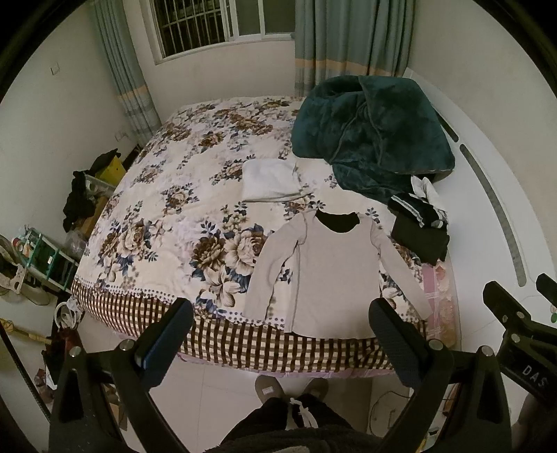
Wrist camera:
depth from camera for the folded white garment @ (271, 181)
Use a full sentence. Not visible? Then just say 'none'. The range from the camera to the folded white garment @ (271, 181) is 864 mm.
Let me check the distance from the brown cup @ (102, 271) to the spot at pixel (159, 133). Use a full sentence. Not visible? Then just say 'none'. none
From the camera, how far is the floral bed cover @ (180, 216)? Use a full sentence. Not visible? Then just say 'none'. Along the camera's viewing axis, the floral bed cover @ (180, 216) is 868 mm out.
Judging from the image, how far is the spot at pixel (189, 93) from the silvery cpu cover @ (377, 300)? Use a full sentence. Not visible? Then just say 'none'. none
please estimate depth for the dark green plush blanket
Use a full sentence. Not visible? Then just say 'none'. The z-distance from the camera to the dark green plush blanket is 949 mm.
